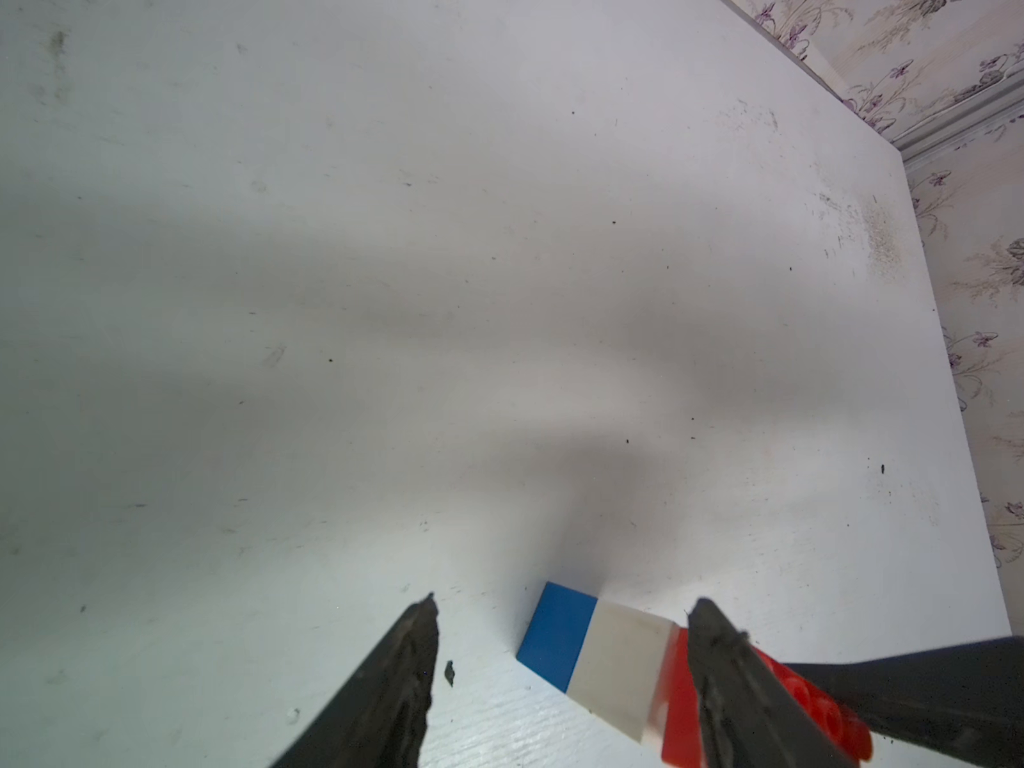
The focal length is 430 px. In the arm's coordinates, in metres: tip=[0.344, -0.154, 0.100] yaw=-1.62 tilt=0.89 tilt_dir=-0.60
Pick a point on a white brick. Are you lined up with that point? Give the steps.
White brick: pixel (622, 665)
Where the gripper would land if lowered straight down: (435, 567)
Error right in the picture ~ 0.045 m
Error up in the picture ~ -0.025 m
Picture right, in the arm's axes = (cos(yaw), sin(yaw)) = (cos(-1.62), sin(-1.62)) = (-0.049, -0.999)
Picture up, in the arm's axes = (-sin(yaw), cos(yaw)) = (0.999, -0.049)
Move = error right * picture right + error up * picture up = 0.045 * (-0.049, -0.999) + (-0.025) * (0.999, -0.049) = (-0.027, -0.044) m
Target = tip + move = (0.344, -0.154) + (-0.027, -0.044) = (0.317, -0.198) m
Length of the move = sqrt((-0.027)**2 + (-0.044)**2) = 0.052 m
Lined up (within 0.02 m)? 0.052 >= 0.02, so no
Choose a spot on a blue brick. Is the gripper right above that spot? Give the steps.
Blue brick: pixel (555, 633)
Where the gripper would land if lowered straight down: (435, 567)
Error right in the picture ~ 0.045 m
Error up in the picture ~ -0.025 m
Picture right, in the arm's axes = (cos(yaw), sin(yaw)) = (cos(-1.62), sin(-1.62)) = (-0.049, -0.999)
Picture up, in the arm's axes = (-sin(yaw), cos(yaw)) = (0.999, -0.049)
Move = error right * picture right + error up * picture up = 0.045 * (-0.049, -0.999) + (-0.025) * (0.999, -0.049) = (-0.027, -0.044) m
Target = tip + move = (0.344, -0.154) + (-0.027, -0.044) = (0.317, -0.198) m
Length of the move = sqrt((-0.027)**2 + (-0.044)**2) = 0.052 m
Lined up (within 0.02 m)? 0.052 >= 0.02, so no
